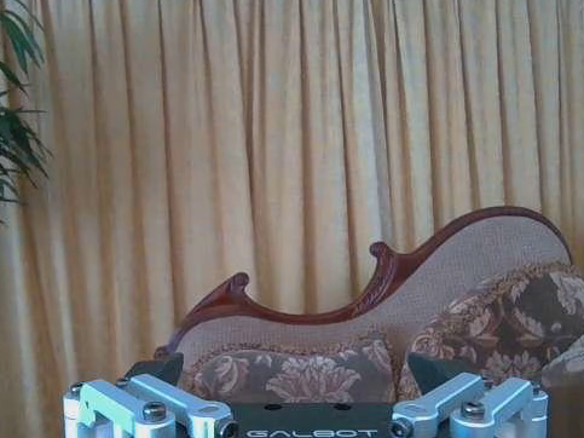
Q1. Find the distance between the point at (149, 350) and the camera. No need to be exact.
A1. 2.3 meters

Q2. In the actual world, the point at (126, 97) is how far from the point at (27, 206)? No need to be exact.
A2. 0.7 meters

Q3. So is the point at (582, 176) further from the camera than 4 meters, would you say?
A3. no

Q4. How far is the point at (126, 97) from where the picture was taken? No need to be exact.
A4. 2.3 meters

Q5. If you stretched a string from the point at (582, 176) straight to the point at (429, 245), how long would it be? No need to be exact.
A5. 1.3 meters

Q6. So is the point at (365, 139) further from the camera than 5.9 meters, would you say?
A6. no

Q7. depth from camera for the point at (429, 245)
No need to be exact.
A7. 1.9 meters

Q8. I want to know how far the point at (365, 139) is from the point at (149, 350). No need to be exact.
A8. 1.5 meters

